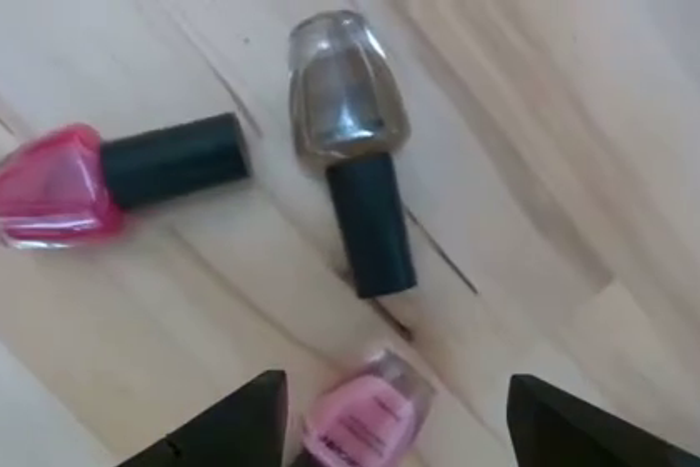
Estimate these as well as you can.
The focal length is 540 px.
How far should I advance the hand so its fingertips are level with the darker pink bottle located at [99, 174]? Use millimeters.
31
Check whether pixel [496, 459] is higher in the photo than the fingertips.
no
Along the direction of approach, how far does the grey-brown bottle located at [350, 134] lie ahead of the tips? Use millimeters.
34
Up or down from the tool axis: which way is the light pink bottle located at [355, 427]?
down
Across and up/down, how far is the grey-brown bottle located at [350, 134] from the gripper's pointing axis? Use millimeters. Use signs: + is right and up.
[-9, 48]
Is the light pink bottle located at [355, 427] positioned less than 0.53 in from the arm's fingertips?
no
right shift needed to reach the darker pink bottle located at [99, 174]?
no
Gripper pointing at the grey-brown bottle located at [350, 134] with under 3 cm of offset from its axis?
no
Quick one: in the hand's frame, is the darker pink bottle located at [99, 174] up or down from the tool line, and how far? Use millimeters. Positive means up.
40
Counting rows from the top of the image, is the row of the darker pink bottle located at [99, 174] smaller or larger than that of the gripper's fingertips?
smaller
